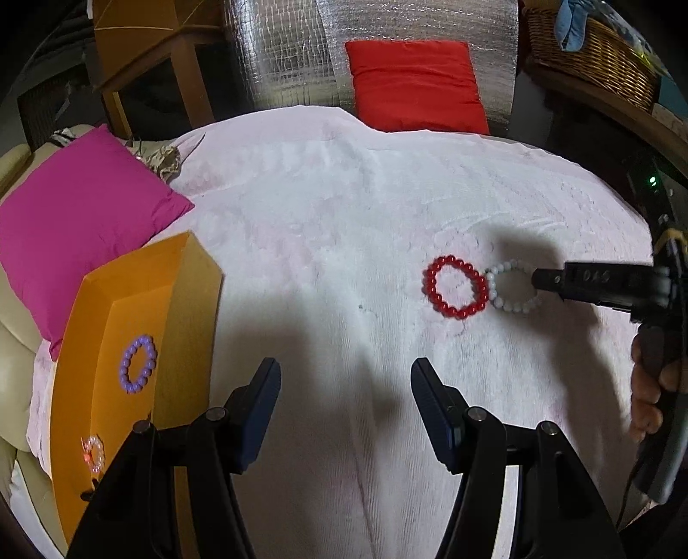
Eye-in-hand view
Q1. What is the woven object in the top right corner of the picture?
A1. It is a brown wicker basket.

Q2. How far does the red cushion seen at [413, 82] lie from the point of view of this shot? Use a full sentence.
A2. The red cushion seen at [413, 82] has a depth from the camera of 56.0cm.

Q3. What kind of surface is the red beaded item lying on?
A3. It is lying on a surface covered with a pale, whitish cloth.

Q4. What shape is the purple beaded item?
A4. A round ring

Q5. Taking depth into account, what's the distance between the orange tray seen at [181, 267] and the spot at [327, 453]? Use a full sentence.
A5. The distance of the orange tray seen at [181, 267] from the spot at [327, 453] is about 17.2cm.

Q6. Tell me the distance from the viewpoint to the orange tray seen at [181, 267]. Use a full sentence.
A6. The estimated depth of the orange tray seen at [181, 267] from the camera is 17.6cm.

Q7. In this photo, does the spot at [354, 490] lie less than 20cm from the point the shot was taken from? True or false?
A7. true

